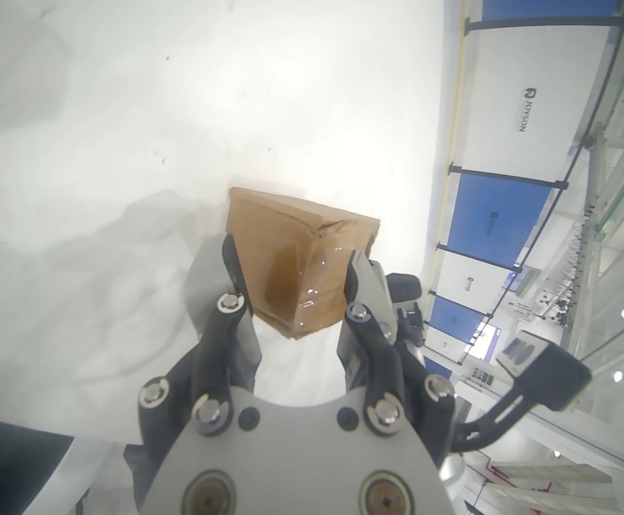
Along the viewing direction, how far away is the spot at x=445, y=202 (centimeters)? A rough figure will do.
312
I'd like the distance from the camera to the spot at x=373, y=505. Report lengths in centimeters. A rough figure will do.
4
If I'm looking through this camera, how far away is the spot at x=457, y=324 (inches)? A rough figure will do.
176
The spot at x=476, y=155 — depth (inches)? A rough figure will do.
101
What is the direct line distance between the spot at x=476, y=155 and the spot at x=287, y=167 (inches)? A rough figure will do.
128
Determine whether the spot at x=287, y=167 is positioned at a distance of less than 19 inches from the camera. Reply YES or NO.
YES.
